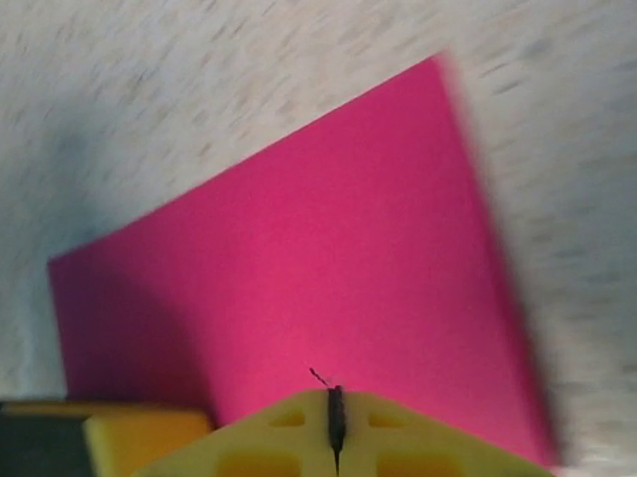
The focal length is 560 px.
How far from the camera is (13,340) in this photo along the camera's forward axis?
0.289m

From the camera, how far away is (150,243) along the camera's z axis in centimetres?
20.4

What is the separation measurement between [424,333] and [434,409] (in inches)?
0.70

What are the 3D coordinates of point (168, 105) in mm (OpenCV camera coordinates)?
(-52, -47, 193)

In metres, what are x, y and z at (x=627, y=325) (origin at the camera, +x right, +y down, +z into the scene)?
(0.058, 0.016, 0.102)

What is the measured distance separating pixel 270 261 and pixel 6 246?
7.70 inches

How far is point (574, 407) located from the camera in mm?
110

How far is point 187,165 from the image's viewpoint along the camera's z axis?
0.187m

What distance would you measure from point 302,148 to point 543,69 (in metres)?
0.067

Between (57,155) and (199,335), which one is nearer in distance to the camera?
(199,335)

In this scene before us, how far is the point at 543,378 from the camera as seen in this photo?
11.3 cm

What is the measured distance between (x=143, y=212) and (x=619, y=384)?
0.163m

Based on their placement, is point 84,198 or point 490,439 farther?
point 84,198

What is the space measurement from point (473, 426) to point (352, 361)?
3.5 centimetres

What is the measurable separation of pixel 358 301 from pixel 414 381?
24mm

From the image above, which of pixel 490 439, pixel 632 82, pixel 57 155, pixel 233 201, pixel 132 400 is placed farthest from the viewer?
pixel 57 155

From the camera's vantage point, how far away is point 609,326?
104mm

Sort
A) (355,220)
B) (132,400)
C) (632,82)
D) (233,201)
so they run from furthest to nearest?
(132,400), (233,201), (355,220), (632,82)

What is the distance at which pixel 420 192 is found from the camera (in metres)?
0.130

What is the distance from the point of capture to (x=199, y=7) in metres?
0.180

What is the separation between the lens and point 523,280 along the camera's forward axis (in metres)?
0.115

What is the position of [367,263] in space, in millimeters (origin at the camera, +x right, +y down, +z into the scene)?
(13, 6, 141)

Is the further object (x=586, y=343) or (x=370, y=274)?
(x=370, y=274)
